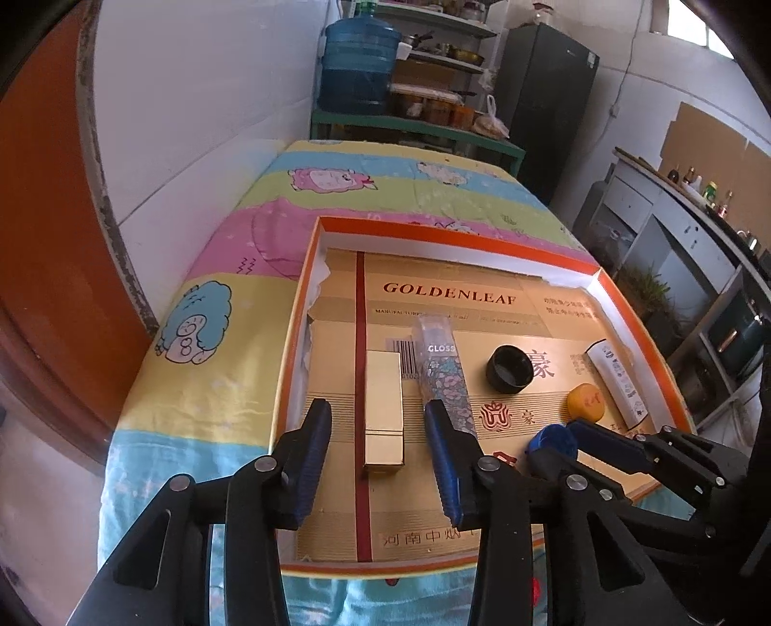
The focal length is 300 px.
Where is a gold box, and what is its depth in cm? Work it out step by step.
Position in the image: (384, 407)
Edge pixels: (365, 410), (402, 410)
Apparent span = 402 - 365 = 37 px
Real span ≈ 1.7 cm
Distance from the camera = focal length * real span / apparent span = 300 * 1.7 / 37 = 13.8 cm
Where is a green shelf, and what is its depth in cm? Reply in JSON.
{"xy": [414, 128], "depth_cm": 86.9}
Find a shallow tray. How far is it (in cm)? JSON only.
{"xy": [308, 269], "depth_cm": 18.2}
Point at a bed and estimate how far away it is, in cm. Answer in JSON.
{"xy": [206, 308], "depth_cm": 18.3}
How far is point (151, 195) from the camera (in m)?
0.143
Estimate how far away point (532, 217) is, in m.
0.401
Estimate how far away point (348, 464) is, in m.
0.132
